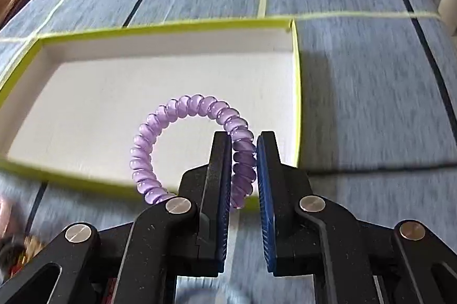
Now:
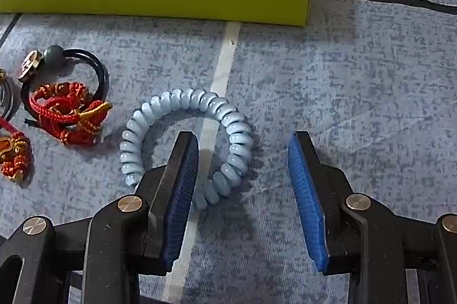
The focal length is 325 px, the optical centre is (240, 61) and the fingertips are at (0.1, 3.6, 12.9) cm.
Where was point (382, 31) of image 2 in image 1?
[359, 208]
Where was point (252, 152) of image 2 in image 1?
out of view
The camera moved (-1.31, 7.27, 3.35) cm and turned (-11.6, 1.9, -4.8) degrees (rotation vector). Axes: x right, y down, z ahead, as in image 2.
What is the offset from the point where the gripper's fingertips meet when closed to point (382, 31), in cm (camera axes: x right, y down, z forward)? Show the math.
Match in image 1: (359, 208)
Lens distortion: too large to triangulate
Estimated depth ≈ 15.6 cm
Right of the camera ≈ 7.3 cm
Down from the camera ≈ -1.5 cm
Offset = (right, down, depth) - fingertips = (7.3, -1.5, 15.6) - (0.1, 3.6, 12.9) = (7.2, -5.1, 2.7) cm
Between the fingers? no
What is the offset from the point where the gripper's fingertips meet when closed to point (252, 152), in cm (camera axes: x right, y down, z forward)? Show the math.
Match in image 1: out of view, so can't triangulate
Estimated depth ≈ 12.5 cm
Right of the camera = (x - centre x) * depth / focal length = (252 - 240) * 12.5 / 325 = 0.5 cm
Down from the camera = (y - centre y) * depth / focal length = (152 - 61) * 12.5 / 325 = 3.5 cm
Offset = (right, down, depth) - fingertips = (0.5, 3.5, 12.5) - (0.1, 3.6, 12.9) = (0.4, -0.1, -0.4) cm
Between the fingers? yes
